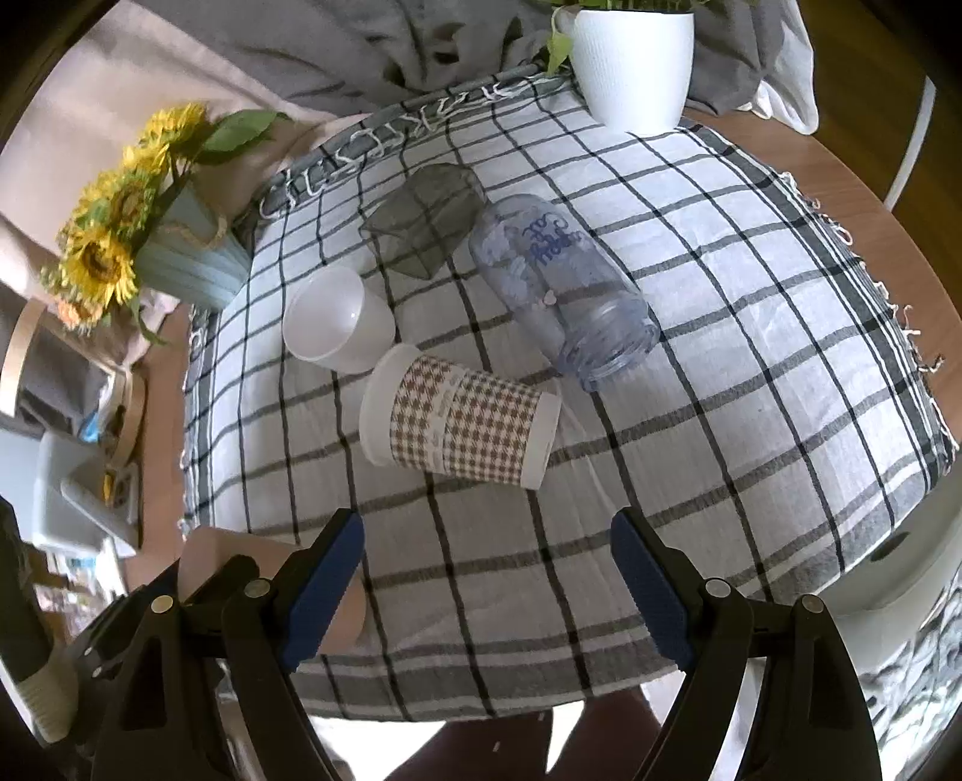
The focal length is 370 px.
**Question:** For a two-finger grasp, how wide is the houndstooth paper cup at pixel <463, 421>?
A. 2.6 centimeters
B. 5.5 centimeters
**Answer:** B

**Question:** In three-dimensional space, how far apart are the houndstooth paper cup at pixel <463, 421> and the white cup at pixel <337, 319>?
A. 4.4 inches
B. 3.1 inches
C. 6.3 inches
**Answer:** A

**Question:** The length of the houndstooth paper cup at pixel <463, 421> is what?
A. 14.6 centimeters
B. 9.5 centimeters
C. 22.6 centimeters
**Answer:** B

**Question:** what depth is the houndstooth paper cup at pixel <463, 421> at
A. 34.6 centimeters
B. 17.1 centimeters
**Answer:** B

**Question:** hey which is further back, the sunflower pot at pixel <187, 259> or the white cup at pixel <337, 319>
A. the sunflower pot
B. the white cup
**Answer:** A

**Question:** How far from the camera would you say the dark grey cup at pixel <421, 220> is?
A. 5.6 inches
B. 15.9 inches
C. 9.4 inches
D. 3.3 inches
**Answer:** C

